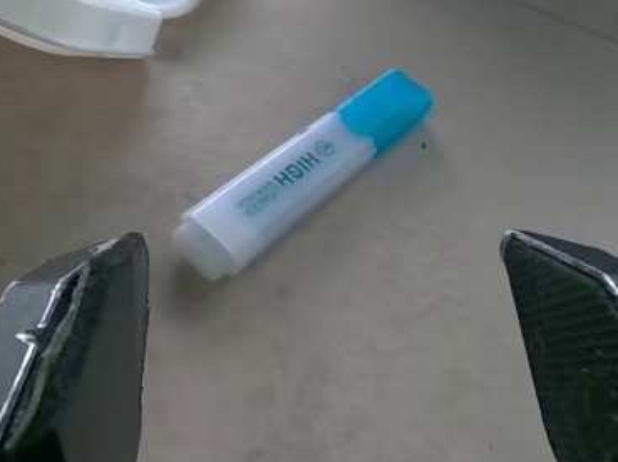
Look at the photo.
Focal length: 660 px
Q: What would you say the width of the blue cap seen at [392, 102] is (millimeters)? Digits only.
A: 20
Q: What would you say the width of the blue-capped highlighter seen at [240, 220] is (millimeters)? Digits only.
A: 21
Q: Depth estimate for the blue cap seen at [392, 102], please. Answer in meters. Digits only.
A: 0.222
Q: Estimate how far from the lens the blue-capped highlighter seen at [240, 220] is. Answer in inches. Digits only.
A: 7.4
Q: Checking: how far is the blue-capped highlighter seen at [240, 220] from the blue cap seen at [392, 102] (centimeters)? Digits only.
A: 7.2
